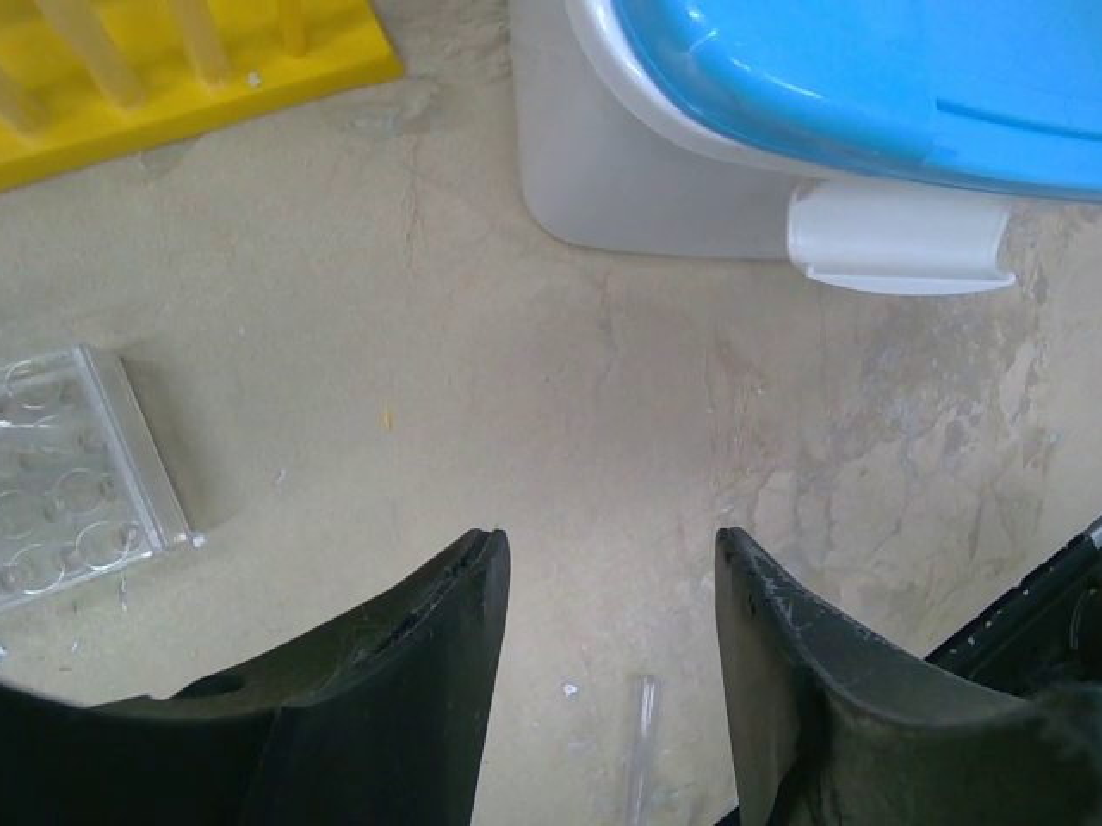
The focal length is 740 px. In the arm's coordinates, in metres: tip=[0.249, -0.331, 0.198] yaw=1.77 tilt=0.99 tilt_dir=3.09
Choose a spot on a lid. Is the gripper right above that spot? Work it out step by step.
Lid: at (1085, 98)
Going straight down, the gripper lands at: (478, 515)
Offset right in the image ≈ 0.132 m
Offset up in the image ≈ 0.116 m
Image right, in the arm's axes = (cos(yaw), sin(yaw)) = (cos(1.77), sin(1.77)) = (-0.198, 0.980)
Image up, in the arm's axes = (-sin(yaw), cos(yaw)) = (-0.980, -0.198)
Move = offset right · image right + offset up · image up = 0.132 · (-0.198, 0.980) + 0.116 · (-0.980, -0.198) = (-0.140, 0.106) m
Goal = tip + move = (0.249, -0.331) + (-0.140, 0.106) = (0.109, -0.225) m
Distance to move = √((-0.140)² + 0.106²) = 0.176 m
Lined up (within 0.02 m)? 0.176 ≥ 0.02, so no
